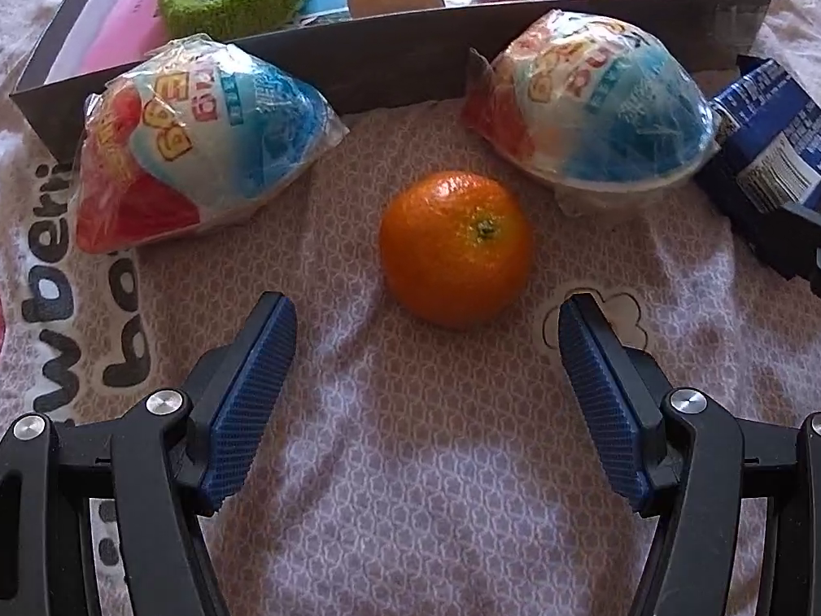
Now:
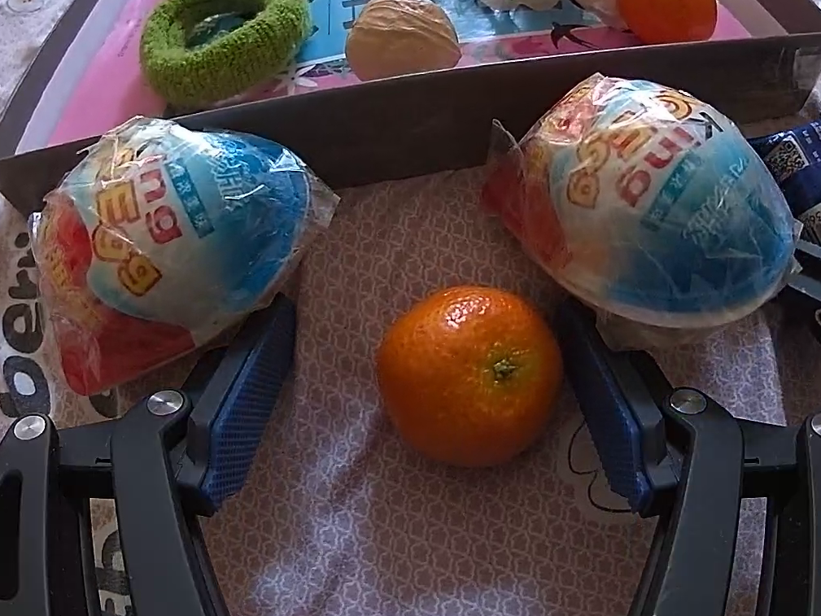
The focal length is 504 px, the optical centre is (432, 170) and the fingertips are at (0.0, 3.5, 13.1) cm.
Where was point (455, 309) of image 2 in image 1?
[443, 182]
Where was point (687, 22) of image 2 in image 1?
out of view
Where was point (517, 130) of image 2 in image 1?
[489, 55]
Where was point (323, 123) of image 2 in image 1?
[333, 51]
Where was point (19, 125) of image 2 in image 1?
[47, 62]
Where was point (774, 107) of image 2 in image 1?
[712, 59]
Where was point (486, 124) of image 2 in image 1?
[464, 54]
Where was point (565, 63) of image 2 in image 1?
[529, 6]
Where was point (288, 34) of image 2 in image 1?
out of view
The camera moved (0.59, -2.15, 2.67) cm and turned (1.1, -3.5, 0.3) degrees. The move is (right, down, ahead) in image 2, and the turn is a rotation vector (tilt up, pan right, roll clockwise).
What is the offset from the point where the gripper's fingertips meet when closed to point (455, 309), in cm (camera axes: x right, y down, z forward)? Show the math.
In image 1: (443, 182)
Lens distortion: small
Corrected for the turn = (443, 182) rotated by (-1.1, 3.5, -0.3) degrees = (474, 192)
Disparity in y = 192 - 309 = -117 px
Pixels from centre = 192 - 170 = 22 px
Depth = (focal length * move down - pixels from centre * move ahead) / disparity = (504 * (-2.15) - 22 * 2.67) / (-117) = (-1083.6 - 58.74) / (-117) = -1142.34 / (-117) = 9.8 cm
Right of the camera = (x - centre x) * depth / focal length = (455 - 432) * 9.8 / 504 = 0.4 cm
Down from the camera = (y - centre y) * depth / focal length = (309 - 170) * 9.8 / 504 = 2.7 cm
From the fingertips = (right, down, depth) - fingertips = (0.4, 2.7, 9.8) - (0.0, 3.5, 13.1) = (0.4, -0.8, -3.3) cm
Between the fingers? maybe
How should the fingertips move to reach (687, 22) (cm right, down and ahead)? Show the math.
In image 1: out of view, so can't triangulate
Depth by eye: about 15.3 cm
Right of the camera: about 8.8 cm
Down from the camera: about -5.1 cm
From the fingertips = (right, down, depth) - fingertips = (8.8, -5.1, 15.3) - (0.0, 3.5, 13.1) = (8.8, -8.6, 2.2) cm
Between the fingers? no
